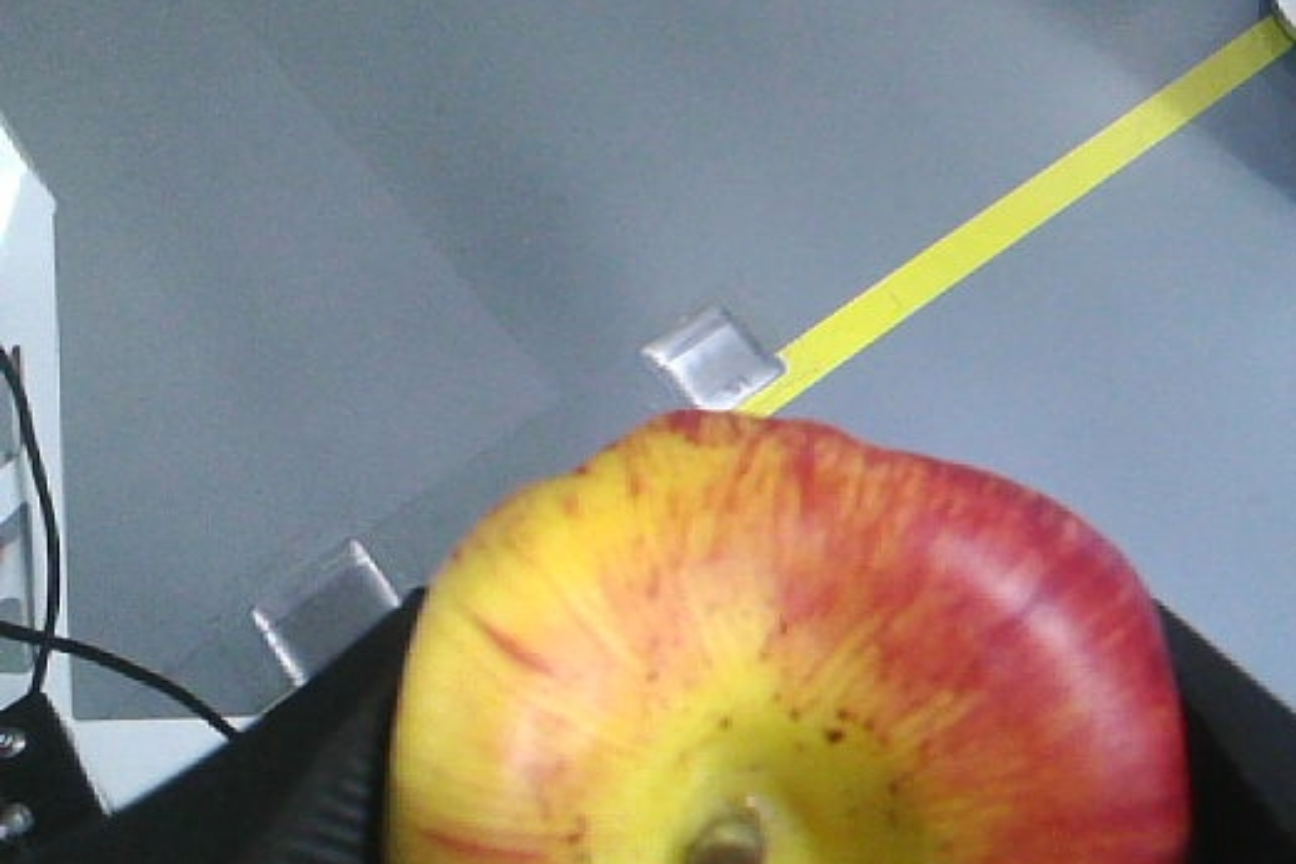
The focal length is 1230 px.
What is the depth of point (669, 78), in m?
1.503
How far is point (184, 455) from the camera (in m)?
1.234
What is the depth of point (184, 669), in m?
1.128
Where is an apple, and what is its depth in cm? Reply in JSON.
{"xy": [823, 639], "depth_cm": 9.4}
